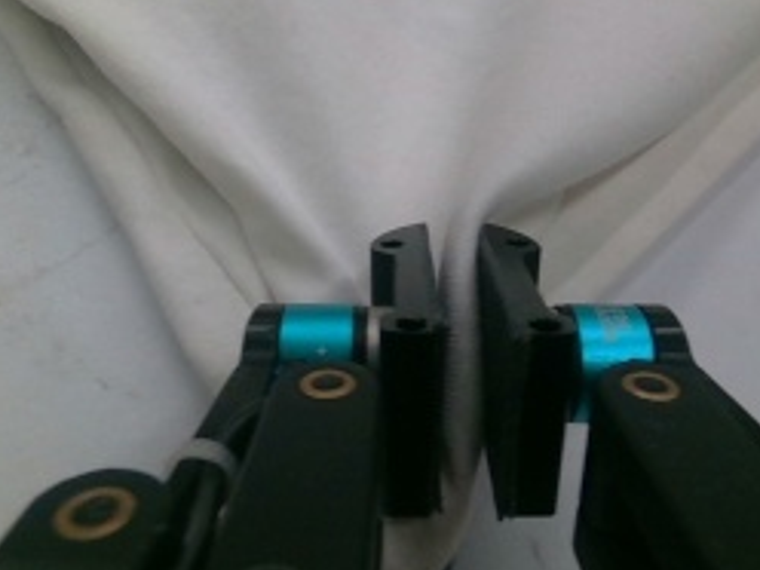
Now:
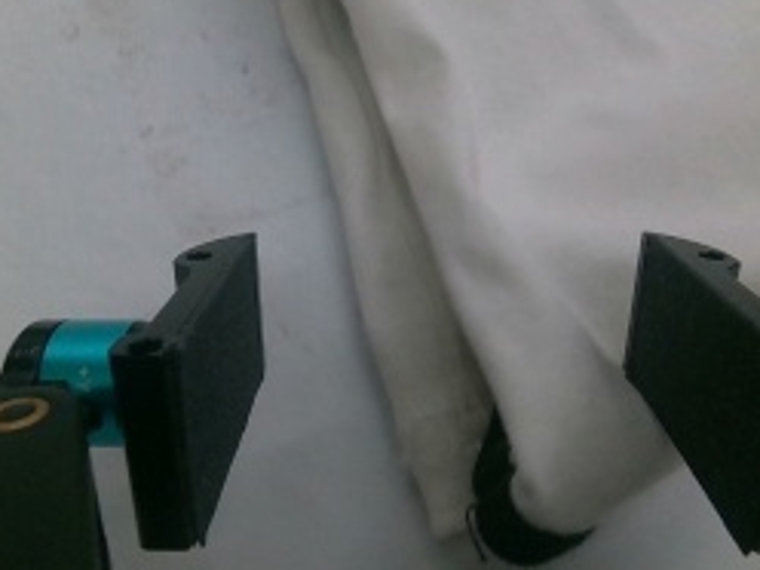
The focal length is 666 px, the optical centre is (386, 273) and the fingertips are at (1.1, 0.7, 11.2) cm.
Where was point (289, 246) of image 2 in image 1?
[87, 295]
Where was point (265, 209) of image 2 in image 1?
[50, 265]
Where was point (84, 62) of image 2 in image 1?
out of view
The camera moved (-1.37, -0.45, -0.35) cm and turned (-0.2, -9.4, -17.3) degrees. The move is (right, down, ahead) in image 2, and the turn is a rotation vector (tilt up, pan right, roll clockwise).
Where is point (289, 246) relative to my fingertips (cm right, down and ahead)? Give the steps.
In image 1: (87, 295)
Lens distortion: small
With the camera's turn undone = (87, 295) rotated by (0.2, 9.4, 17.3) degrees = (216, 222)
Parallax in x = 216 - 289 = -73 px
Pixels from centre = 216 - 386 = -170 px
Depth = (focal length × move right - pixels from centre × move ahead) / parallax = (666 × (-1.37) - (-170) × (-0.35)) / (-73) = (-912.42 - 59.5) / (-73) = -971.92 / (-73) = 13.3 cm
Right of the camera = (x - centre x) × depth / focal length = (289 - 386) × 13.3 / 666 = -1.9 cm
Down from the camera = (y - centre y) × depth / focal length = (246 - 273) × 13.3 / 666 = -0.5 cm
Offset = (right, down, depth) - fingertips = (-1.9, -0.5, 13.3) - (1.1, 0.7, 11.2) = (-3.0, -1.2, 2.1) cm
Would closing now pinch that exact spot? no
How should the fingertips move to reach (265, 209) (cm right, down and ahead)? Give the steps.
In image 1: (50, 265)
Lens distortion: small
With the camera's turn undone = (50, 265) rotated by (0.2, 9.4, 17.3) degrees = (192, 186)
Parallax in x = 192 - 265 = -73 px
Pixels from centre = 192 - 386 = -194 px
Depth = (focal length × move right - pixels from centre × move ahead) / parallax = (666 × (-1.37) - (-194) × (-0.35)) / (-73) = (-912.42 - 67.9) / (-73) = -980.32 / (-73) = 13.4 cm
Right of the camera = (x - centre x) × depth / focal length = (265 - 386) × 13.4 / 666 = -2.4 cm
Down from the camera = (y - centre y) × depth / focal length = (209 - 273) × 13.4 / 666 = -1.3 cm
Offset = (right, down, depth) - fingertips = (-2.4, -1.3, 13.4) - (1.1, 0.7, 11.2) = (-3.5, -2.0, 2.2) cm
Would closing now pinch that exact spot? no
